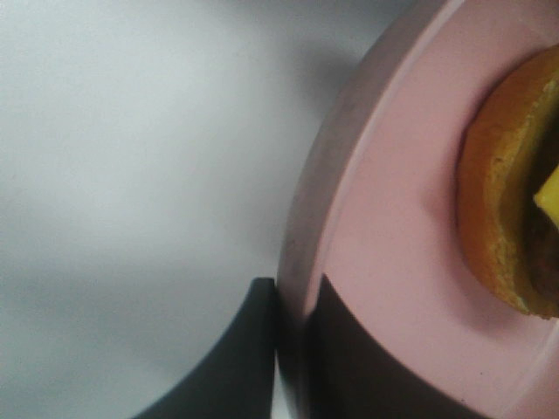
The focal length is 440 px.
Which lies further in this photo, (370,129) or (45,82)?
(45,82)

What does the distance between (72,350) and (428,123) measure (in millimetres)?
173

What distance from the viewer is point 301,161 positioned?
237 millimetres

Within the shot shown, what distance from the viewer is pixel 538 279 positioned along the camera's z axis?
146 millimetres

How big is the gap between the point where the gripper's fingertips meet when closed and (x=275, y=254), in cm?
12.2

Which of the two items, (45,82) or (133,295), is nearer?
(45,82)

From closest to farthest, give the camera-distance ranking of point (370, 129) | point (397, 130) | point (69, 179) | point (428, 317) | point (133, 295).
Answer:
point (370, 129) < point (397, 130) < point (428, 317) < point (69, 179) < point (133, 295)

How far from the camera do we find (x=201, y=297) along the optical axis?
223 mm

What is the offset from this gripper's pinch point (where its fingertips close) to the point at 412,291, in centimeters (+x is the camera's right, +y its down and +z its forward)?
(4.4, 0.1, 2.4)

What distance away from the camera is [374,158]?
0.13 metres

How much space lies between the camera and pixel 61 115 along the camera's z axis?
0.17m

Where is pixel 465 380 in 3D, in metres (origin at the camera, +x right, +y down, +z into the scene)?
(0.068, 0.069, 0.162)

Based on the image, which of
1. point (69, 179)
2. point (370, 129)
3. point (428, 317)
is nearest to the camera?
point (370, 129)

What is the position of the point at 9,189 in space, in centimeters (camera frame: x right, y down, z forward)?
(-10.1, -0.1, 16.5)

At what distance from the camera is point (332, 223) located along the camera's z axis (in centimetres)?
8.9

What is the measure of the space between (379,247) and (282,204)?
10.7 cm

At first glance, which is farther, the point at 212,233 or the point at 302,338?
the point at 212,233

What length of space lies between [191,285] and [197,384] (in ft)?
0.51

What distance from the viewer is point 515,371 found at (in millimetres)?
173

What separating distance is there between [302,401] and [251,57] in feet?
0.52

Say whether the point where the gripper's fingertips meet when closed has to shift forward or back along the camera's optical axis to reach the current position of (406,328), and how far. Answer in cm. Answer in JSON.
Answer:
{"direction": "forward", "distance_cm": 2.4}

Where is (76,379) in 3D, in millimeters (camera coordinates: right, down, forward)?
(-91, 83, 197)

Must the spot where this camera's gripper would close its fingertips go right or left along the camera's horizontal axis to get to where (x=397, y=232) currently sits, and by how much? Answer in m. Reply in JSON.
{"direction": "right", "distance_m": 0.037}

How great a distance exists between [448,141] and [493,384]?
0.320 feet

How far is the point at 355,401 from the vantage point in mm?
65

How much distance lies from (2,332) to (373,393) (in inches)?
6.55

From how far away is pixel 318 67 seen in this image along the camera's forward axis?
0.23 meters
